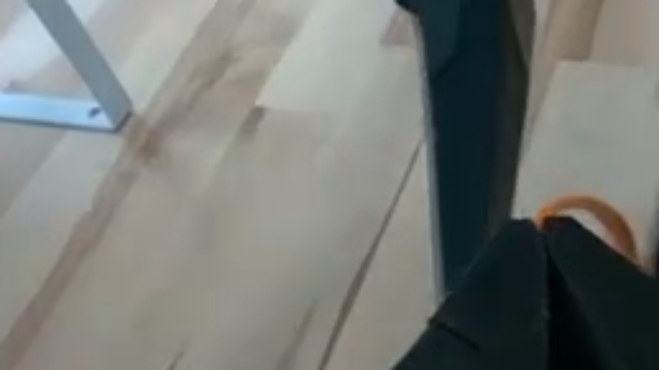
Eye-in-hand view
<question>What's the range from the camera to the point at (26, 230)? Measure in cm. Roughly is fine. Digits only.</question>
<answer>38</answer>
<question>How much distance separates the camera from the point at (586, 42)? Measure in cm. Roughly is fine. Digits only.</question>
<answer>34</answer>
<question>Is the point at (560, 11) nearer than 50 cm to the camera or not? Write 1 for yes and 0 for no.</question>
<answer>1</answer>
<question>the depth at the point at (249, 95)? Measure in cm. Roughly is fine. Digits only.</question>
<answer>39</answer>
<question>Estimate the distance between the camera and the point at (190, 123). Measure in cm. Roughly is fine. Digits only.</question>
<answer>39</answer>
